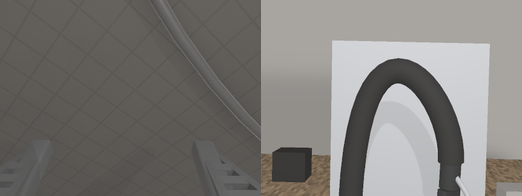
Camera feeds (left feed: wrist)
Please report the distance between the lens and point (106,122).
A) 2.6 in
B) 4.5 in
B
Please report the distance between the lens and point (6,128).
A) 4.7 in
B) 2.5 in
A
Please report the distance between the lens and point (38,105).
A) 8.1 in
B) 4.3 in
B
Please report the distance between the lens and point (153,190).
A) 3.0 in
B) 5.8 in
B
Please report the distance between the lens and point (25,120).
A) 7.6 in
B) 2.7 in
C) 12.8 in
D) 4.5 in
D
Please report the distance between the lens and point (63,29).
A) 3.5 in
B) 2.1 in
A
